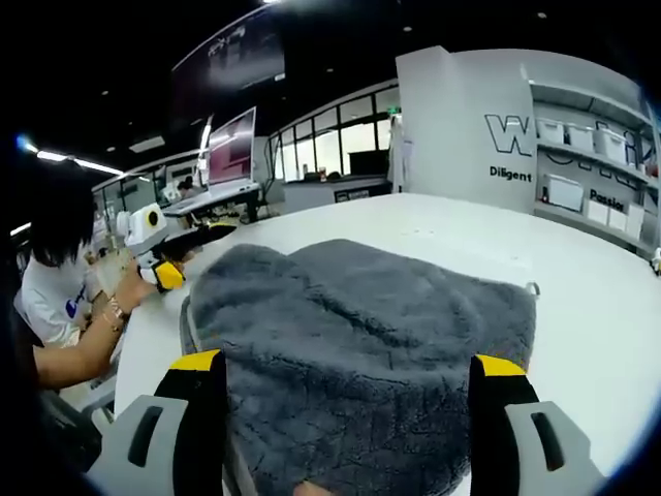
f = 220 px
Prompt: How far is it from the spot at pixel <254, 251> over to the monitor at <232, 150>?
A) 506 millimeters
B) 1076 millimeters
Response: A

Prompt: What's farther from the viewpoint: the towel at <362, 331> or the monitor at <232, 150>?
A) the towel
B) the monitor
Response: B

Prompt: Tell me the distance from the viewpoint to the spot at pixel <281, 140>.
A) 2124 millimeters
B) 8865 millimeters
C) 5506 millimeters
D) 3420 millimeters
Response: C

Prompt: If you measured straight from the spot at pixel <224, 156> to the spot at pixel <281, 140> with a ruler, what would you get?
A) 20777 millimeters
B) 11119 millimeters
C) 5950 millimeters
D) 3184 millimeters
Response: C

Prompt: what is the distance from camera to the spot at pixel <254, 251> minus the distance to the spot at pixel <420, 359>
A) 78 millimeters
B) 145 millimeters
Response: B

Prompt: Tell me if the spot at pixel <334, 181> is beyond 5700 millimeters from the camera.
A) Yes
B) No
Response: B

